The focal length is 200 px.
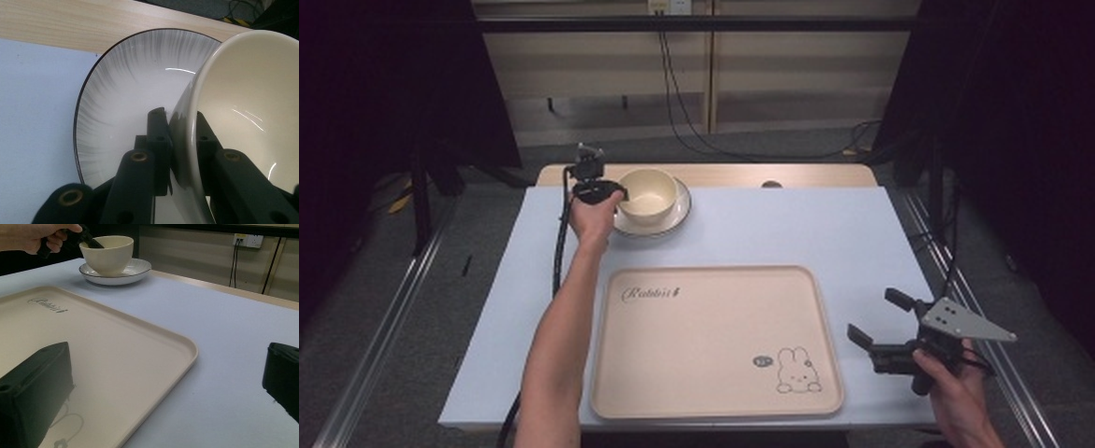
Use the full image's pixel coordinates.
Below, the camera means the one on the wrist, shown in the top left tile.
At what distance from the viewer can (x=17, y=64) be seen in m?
0.15

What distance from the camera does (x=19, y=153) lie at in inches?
5.12

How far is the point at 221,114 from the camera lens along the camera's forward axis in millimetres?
139

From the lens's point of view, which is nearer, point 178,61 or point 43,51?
point 43,51

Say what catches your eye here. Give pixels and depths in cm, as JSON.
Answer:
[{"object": "saucer", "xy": [120, 122], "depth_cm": 15.0}]

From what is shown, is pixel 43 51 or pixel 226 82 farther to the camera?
pixel 43 51

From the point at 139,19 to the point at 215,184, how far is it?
0.710ft

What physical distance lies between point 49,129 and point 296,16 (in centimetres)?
134.2

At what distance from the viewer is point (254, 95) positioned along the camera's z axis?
131 mm

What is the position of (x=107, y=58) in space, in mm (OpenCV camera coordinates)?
(-29, -37, 142)

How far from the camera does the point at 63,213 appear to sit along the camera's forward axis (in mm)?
52

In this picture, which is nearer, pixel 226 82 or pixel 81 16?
pixel 226 82

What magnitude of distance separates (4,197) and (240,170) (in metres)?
0.13

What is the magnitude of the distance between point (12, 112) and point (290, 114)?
0.18 m

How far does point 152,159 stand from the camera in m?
0.07

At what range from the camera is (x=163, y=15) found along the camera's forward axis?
24.7cm

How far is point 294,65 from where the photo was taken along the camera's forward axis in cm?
10.2

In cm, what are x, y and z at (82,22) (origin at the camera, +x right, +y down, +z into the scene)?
(-6.8, -9.2, 20.9)
